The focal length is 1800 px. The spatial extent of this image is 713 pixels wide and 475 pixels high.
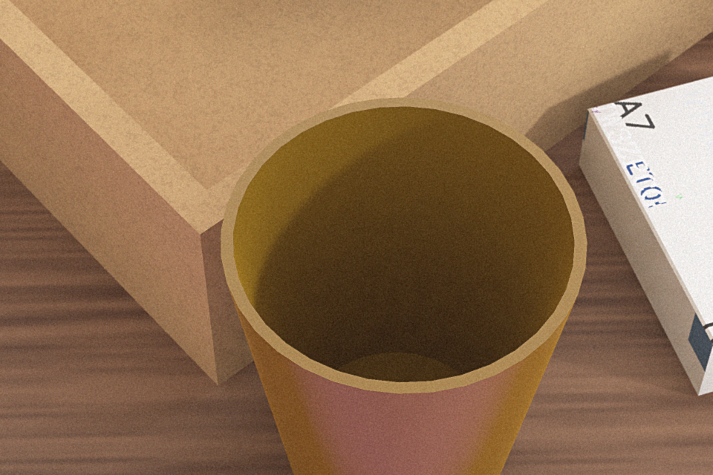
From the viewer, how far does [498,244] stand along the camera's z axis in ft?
1.57

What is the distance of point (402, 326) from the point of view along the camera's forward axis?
520 mm

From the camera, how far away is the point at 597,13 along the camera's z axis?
541 millimetres

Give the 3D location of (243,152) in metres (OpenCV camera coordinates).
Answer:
(-0.036, -0.027, 0.574)

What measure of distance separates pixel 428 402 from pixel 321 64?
20.8cm

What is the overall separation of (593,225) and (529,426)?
7.6 centimetres

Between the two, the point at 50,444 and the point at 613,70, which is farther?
the point at 613,70

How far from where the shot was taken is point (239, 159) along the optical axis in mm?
572

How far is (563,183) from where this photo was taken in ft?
1.46

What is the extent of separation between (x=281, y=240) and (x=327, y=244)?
0.02 m

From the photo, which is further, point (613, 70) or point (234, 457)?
point (613, 70)

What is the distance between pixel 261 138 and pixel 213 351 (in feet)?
0.30

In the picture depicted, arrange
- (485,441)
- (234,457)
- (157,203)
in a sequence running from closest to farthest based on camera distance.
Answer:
(485,441)
(157,203)
(234,457)

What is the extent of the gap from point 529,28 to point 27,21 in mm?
143

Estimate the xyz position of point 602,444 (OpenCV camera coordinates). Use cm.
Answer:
(7.1, 5.9, 51.4)

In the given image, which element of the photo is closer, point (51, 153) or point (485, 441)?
point (485, 441)

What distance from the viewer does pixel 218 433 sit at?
20.33 inches

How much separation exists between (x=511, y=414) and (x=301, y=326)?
0.08m

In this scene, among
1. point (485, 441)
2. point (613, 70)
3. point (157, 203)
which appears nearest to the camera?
point (485, 441)

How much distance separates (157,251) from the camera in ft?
1.64

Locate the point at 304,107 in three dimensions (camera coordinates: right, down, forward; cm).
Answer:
(-1.7, -4.2, 58.5)

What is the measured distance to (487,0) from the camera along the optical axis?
61.3cm

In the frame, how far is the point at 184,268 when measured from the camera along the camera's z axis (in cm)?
49.0
